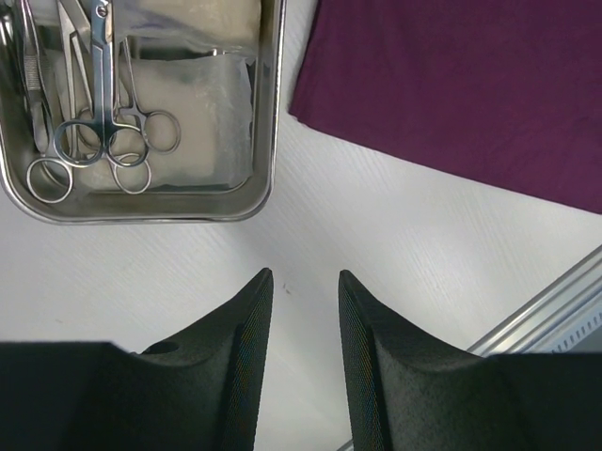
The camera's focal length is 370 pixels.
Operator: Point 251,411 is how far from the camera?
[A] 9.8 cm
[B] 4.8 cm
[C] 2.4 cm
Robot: [A]
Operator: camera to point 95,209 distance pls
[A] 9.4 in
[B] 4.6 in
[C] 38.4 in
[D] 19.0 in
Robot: [A]
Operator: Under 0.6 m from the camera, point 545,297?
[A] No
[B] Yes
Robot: [B]
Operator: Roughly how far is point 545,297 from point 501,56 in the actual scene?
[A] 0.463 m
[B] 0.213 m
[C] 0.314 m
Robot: [C]
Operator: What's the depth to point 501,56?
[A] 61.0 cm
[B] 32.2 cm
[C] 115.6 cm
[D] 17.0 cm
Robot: [B]
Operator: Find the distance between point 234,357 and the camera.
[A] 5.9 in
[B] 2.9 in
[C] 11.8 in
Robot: [B]
